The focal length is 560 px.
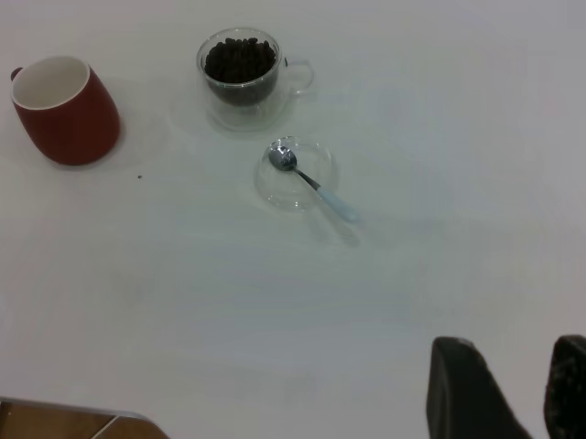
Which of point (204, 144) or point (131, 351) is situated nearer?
point (131, 351)

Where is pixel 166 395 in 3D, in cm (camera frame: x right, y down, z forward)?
(-10.1, 14.0, 46.1)

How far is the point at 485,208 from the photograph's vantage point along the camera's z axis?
532mm

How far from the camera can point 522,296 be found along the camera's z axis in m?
0.48

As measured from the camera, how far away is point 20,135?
617mm

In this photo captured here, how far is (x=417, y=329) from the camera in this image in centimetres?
47.5

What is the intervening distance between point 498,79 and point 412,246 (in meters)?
0.23

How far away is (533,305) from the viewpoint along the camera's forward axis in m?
0.48

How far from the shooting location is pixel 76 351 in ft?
1.59

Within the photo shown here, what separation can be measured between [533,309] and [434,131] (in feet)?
0.68

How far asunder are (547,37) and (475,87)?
11.7 cm

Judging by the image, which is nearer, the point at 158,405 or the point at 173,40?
the point at 158,405

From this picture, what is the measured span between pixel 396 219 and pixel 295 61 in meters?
0.24

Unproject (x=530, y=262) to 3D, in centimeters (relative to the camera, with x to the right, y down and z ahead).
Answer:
(21.5, 3.3, 50.0)

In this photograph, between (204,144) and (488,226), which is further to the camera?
(204,144)

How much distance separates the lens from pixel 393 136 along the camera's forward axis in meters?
0.58

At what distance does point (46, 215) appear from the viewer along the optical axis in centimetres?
56.1

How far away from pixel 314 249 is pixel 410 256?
8.8cm

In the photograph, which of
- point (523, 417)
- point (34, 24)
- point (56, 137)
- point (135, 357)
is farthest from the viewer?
point (34, 24)

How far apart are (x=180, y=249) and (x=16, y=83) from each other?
223mm

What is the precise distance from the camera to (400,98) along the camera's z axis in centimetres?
60.9

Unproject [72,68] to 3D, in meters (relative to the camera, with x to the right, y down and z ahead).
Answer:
(-0.213, -0.156, 0.554)

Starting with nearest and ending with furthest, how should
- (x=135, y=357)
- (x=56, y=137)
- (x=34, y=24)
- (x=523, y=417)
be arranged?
1. (x=523, y=417)
2. (x=135, y=357)
3. (x=56, y=137)
4. (x=34, y=24)
